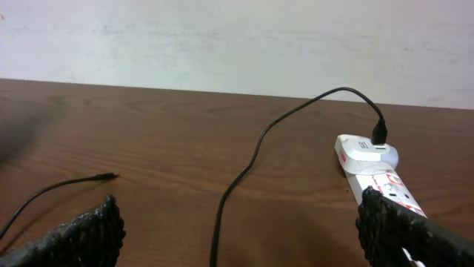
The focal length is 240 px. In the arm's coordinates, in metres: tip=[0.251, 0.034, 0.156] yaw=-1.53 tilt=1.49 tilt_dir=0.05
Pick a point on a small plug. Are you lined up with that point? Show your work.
Small plug: at (379, 133)
Going straight down, the gripper lands: below the picture
Error right in the picture ~ 0.196 m
Error up in the picture ~ 0.221 m
Picture right, in the arm's axes = (cos(yaw), sin(yaw)) = (cos(-1.53), sin(-1.53)) = (0.041, -0.999)
Picture up, in the arm's axes = (-sin(yaw), cos(yaw)) = (0.999, 0.041)
Move = error right * picture right + error up * picture up = 0.196 * (0.041, -0.999) + 0.221 * (0.999, 0.041) = (0.229, -0.187) m
Goal = tip + move = (0.251, 0.034) + (0.229, -0.187) = (0.480, -0.153) m
Length of the move = sqrt(0.229**2 + (-0.187)**2) = 0.296 m
Lined up (within 0.02 m)? 0.296 >= 0.02, so no
